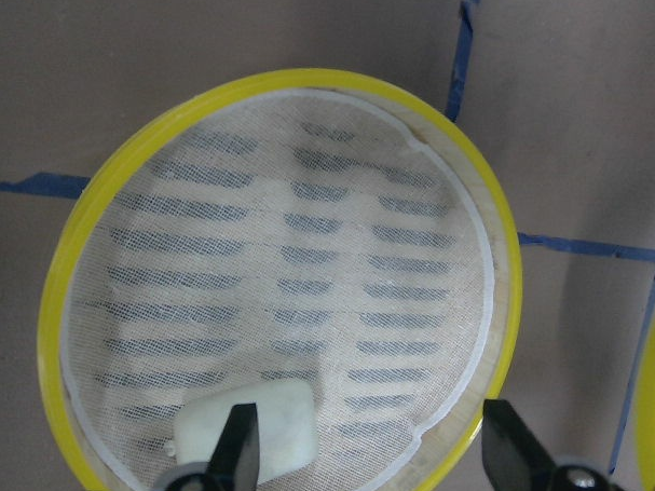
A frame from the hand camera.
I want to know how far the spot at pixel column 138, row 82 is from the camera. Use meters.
Roughly 0.224 meters.
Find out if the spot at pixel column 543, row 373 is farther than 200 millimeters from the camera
yes
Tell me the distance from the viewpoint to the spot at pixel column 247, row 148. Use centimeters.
Somewhere near 22.3 centimeters.
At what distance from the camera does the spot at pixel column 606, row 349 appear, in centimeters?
Roughly 39.8 centimeters from the viewpoint.
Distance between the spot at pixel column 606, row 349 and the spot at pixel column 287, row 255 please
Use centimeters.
It comes to 29.7 centimeters.
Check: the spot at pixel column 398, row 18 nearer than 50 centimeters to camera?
yes
